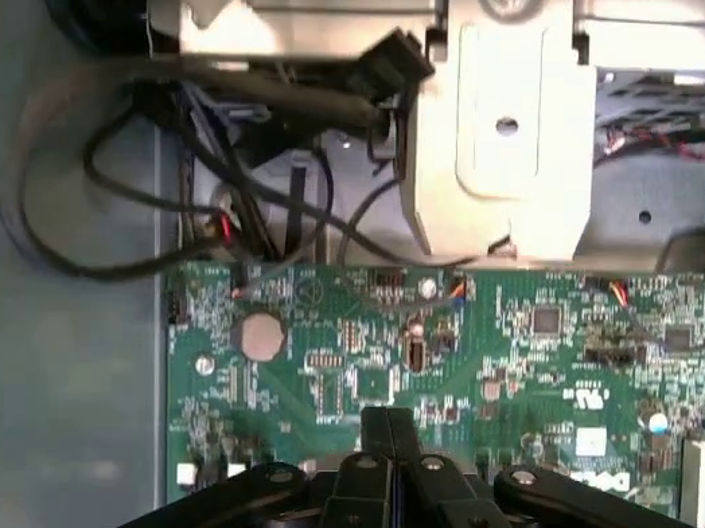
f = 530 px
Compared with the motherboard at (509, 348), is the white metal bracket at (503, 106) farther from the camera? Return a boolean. False
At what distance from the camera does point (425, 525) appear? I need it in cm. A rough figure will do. Approximately 9 cm.
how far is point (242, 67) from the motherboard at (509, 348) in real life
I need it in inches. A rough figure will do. Approximately 6 in.
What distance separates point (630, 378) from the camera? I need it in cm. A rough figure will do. 23 cm, roughly.
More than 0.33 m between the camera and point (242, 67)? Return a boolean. False
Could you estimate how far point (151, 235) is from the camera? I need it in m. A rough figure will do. 0.21 m from the camera.
